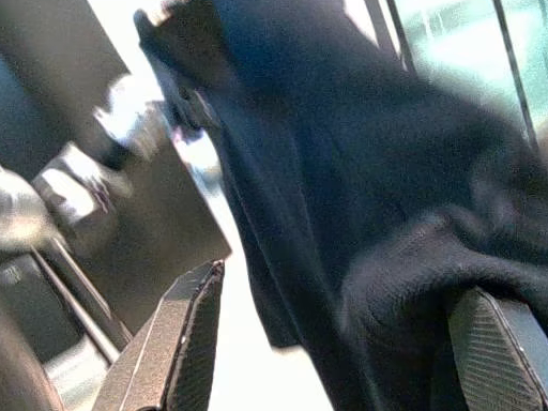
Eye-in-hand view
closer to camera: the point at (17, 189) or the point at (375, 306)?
the point at (375, 306)

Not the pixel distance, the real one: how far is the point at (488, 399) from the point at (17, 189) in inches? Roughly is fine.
about 18 inches

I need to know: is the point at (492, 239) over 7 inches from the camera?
nope

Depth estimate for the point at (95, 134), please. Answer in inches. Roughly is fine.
about 18 inches

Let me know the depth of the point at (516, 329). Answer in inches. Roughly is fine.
about 3 inches

